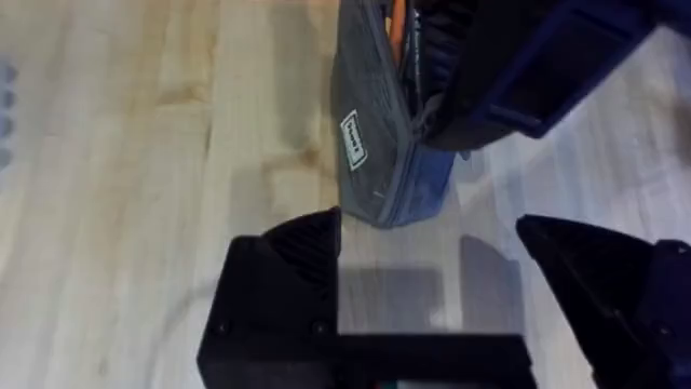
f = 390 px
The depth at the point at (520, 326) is 27.8 cm.
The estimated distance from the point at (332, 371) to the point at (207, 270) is 21.1 cm.
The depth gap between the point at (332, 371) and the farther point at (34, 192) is 20.6 cm.
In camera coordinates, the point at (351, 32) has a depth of 23.9 cm.
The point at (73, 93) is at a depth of 33.0 cm.
